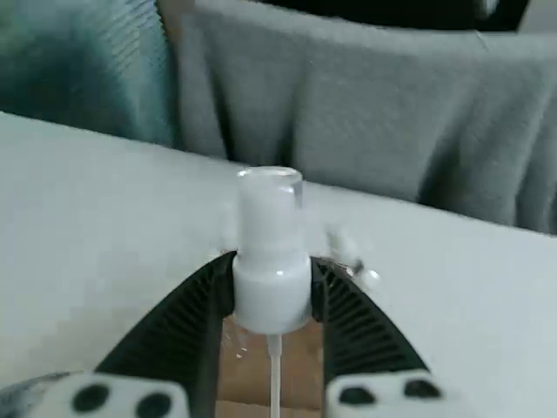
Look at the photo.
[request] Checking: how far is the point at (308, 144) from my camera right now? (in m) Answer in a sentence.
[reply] The z-distance from the camera to the point at (308, 144) is 0.517 m.
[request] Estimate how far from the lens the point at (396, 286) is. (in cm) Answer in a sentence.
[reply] The camera is separated from the point at (396, 286) by 45.9 cm.
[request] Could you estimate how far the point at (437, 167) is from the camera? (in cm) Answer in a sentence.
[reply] The z-distance from the camera to the point at (437, 167) is 53.7 cm.
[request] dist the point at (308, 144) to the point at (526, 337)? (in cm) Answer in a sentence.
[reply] The point at (308, 144) and the point at (526, 337) are 33.3 cm apart.
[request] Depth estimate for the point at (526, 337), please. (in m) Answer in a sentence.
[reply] Looking through the camera, the point at (526, 337) is about 0.419 m away.
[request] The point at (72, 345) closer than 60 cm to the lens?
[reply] Yes.
